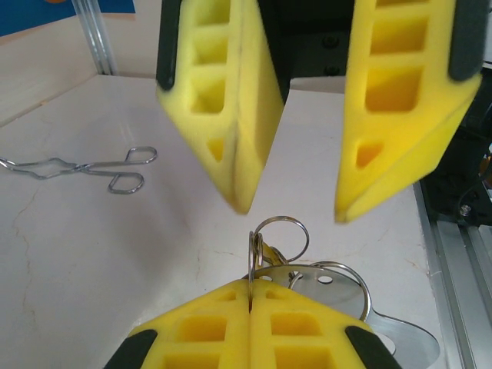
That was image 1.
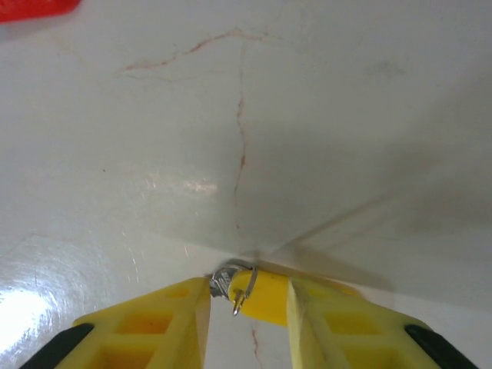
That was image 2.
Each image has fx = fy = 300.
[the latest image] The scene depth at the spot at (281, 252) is 10.1 cm.
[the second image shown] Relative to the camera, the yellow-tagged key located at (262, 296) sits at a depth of 10.5 cm.
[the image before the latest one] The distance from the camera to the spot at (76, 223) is 35.9 cm.
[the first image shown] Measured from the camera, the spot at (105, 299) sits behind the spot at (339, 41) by 16.6 cm.
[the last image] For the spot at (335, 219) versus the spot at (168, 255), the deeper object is the spot at (168, 255).
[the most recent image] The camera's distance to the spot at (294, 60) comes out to 7.7 cm.
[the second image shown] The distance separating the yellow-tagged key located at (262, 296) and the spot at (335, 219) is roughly 3.8 cm.
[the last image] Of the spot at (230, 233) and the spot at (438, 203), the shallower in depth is the spot at (438, 203).
